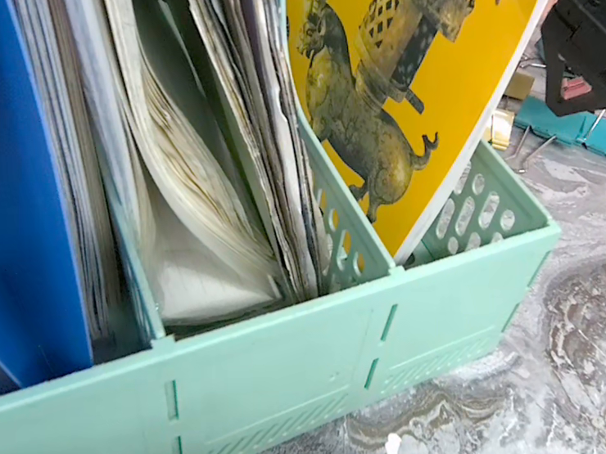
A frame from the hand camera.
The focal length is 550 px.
Report the point-to-point distance between pixel (6, 65) and pixel (420, 17).
Options: 8.0 cm | 17.4 cm | 11.8 cm
17.4 cm

If you measured straight from pixel (38, 15) to pixel (260, 122) with a ruler, what would you get?
Options: 3.0 cm | 6.1 cm | 0.7 cm | 1.5 cm
6.1 cm

Estimate depth: pixel (569, 361).
Options: 27.9 cm | 51.8 cm
27.9 cm

Of pixel (420, 17) and pixel (38, 15), which has the smaller depth?
Options: pixel (420, 17) | pixel (38, 15)
pixel (38, 15)

What's the z-distance of pixel (260, 122) from the camera?
Options: 17.3 cm | 3.9 cm | 1.9 cm | 8.3 cm
17.3 cm

How far is pixel (473, 33) located from pixel (569, 361)?
Options: 35.1 cm | 8.4 cm | 17.2 cm
17.2 cm

I want to know how far pixel (473, 33) is from the camera.
Options: 22.0 cm | 35.1 cm
22.0 cm

